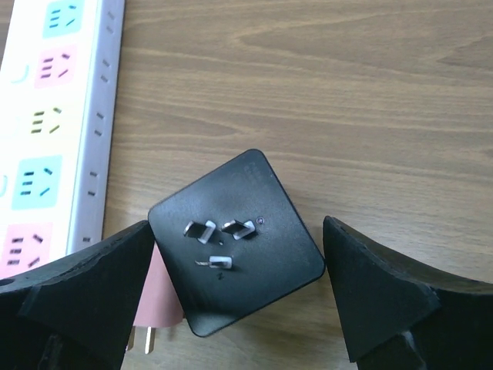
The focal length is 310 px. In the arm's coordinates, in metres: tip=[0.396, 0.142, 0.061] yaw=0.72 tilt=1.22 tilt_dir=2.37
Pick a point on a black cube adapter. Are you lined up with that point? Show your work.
Black cube adapter: pixel (239, 250)
Spot straight below the gripper: (237, 226)
Offset right in the picture ≈ 0.007 m
Offset up in the picture ≈ -0.014 m
Picture right, in the arm's axes = (cos(yaw), sin(yaw)) = (cos(0.72), sin(0.72)) = (0.752, 0.659)
Picture up, in the arm's axes = (-sin(yaw), cos(yaw)) = (-0.659, 0.752)
Move = offset right × picture right + offset up × picture up = 0.007 × (0.752, 0.659) + (-0.014) × (-0.659, 0.752) = (0.014, -0.006) m
Target = tip + move = (0.396, 0.142) + (0.014, -0.006) = (0.410, 0.136) m
Length of the move = √(0.014² + (-0.006)²) = 0.015 m
Lined up (within 0.02 m)? 0.015 < 0.02, so yes
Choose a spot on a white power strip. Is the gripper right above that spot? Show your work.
White power strip: pixel (58, 72)
Spot straight below the gripper: (237, 226)
Offset right in the picture ≈ -0.126 m
Offset up in the picture ≈ 0.112 m
Picture right, in the arm's axes = (cos(yaw), sin(yaw)) = (cos(0.72), sin(0.72)) = (0.752, 0.659)
Picture up, in the arm's axes = (-sin(yaw), cos(yaw)) = (-0.659, 0.752)
Move = offset right × picture right + offset up × picture up = -0.126 × (0.752, 0.659) + 0.112 × (-0.659, 0.752) = (-0.169, 0.001) m
Target = tip + move = (0.396, 0.142) + (-0.169, 0.001) = (0.227, 0.143) m
Length of the move = √((-0.169)² + 0.001²) = 0.169 m
Lined up (within 0.02 m)? 0.169 ≥ 0.02, so no
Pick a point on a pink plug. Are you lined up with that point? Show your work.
Pink plug: pixel (159, 310)
Spot straight below the gripper: (237, 226)
Offset right in the picture ≈ -0.045 m
Offset up in the picture ≈ -0.039 m
Picture right, in the arm's axes = (cos(yaw), sin(yaw)) = (cos(0.72), sin(0.72)) = (0.752, 0.659)
Picture up, in the arm's axes = (-sin(yaw), cos(yaw)) = (-0.659, 0.752)
Move = offset right × picture right + offset up × picture up = -0.045 × (0.752, 0.659) + (-0.039) × (-0.659, 0.752) = (-0.008, -0.059) m
Target = tip + move = (0.396, 0.142) + (-0.008, -0.059) = (0.388, 0.083) m
Length of the move = √((-0.008)² + (-0.059)²) = 0.060 m
Lined up (within 0.02 m)? 0.060 ≥ 0.02, so no
